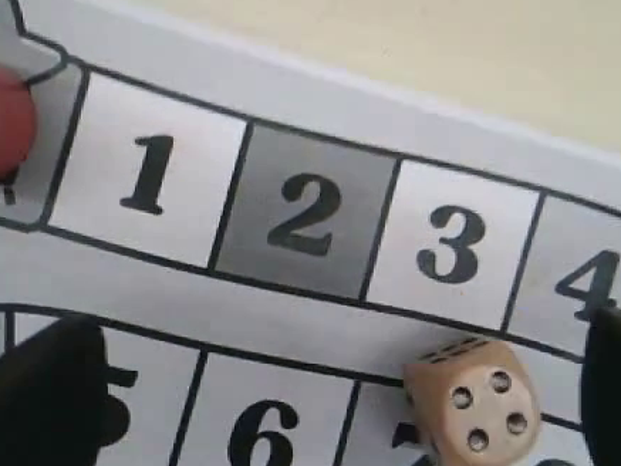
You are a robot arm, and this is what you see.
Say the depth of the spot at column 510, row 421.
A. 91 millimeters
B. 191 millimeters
B.

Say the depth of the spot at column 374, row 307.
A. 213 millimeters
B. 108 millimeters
A.

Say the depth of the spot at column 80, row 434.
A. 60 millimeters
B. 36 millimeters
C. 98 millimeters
C.

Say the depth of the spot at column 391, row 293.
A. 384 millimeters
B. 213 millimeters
B.

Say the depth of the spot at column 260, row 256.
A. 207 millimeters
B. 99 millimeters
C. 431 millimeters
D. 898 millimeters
A.

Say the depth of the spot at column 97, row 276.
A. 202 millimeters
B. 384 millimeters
A.

